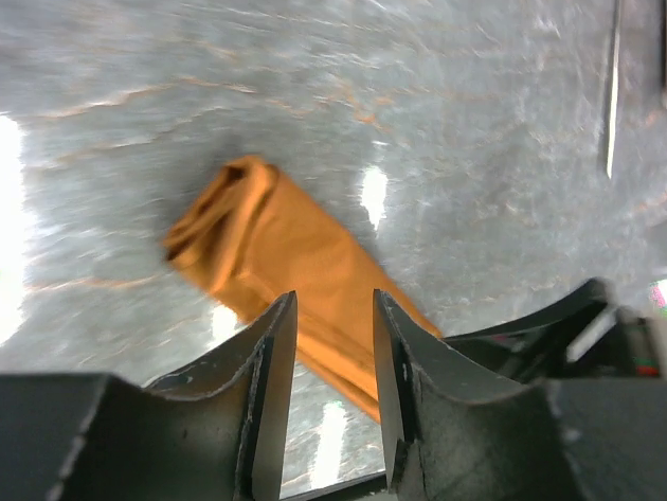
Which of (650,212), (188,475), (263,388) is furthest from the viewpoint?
(650,212)

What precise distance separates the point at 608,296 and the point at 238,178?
0.212 m

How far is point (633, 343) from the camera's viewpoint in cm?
19.7

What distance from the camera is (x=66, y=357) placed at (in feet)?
0.743

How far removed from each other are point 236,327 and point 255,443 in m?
0.202

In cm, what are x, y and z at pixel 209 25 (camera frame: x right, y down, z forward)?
(-6.5, -11.8, 21.7)

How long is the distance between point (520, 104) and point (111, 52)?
0.976ft

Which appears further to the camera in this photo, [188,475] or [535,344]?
[535,344]

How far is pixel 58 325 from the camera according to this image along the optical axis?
0.221 metres

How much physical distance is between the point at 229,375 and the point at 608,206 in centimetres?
48.6

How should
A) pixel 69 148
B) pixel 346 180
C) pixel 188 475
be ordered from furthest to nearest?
pixel 346 180, pixel 69 148, pixel 188 475

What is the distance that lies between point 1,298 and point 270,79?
18.0 centimetres

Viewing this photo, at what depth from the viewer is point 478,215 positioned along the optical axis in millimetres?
349

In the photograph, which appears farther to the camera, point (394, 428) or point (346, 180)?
point (346, 180)

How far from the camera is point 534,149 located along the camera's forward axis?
0.361 metres

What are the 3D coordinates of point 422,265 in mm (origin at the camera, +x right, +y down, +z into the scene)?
(72, 12, 334)

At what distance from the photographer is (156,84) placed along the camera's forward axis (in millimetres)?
213

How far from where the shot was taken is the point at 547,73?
34.4 centimetres

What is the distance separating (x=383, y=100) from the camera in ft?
0.910

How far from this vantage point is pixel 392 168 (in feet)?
0.969

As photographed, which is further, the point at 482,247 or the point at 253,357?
the point at 482,247

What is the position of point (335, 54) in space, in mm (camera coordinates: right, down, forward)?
(1, -120, 253)

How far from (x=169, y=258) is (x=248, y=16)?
13.9cm
